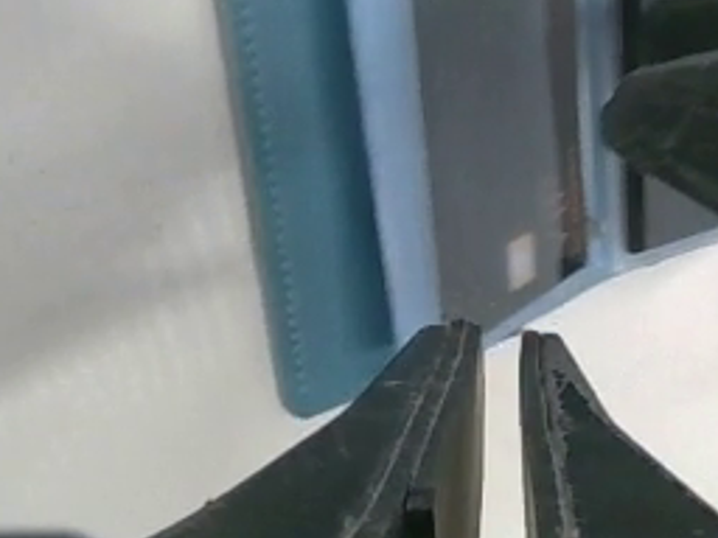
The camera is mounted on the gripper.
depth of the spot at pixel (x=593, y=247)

The spot at pixel (x=593, y=247) sits 24.6 cm from the camera.

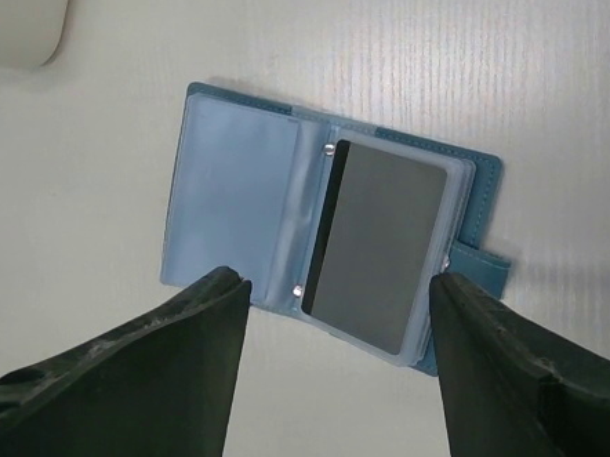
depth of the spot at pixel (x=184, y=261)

The spot at pixel (x=184, y=261) sits 27.1 cm from the camera.

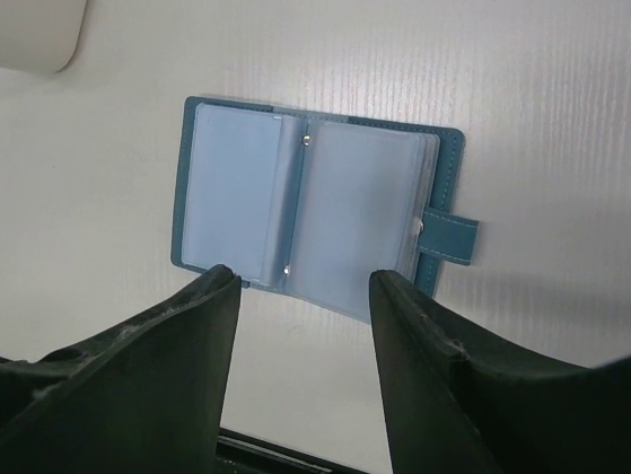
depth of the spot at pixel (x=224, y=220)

The spot at pixel (x=224, y=220) sits 25.0 cm from the camera.

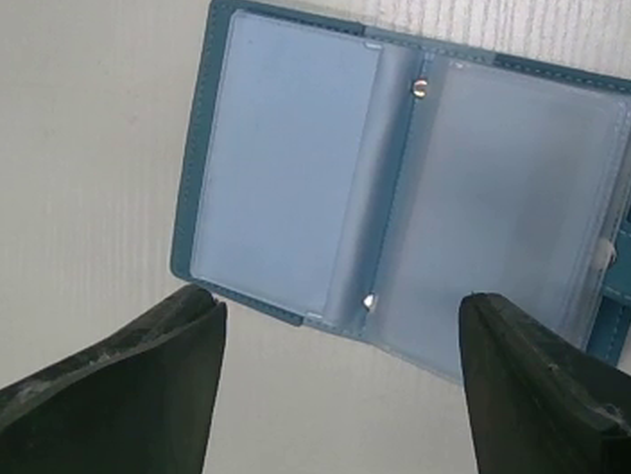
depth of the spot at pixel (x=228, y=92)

The spot at pixel (x=228, y=92) sits 23.9 cm from the camera.

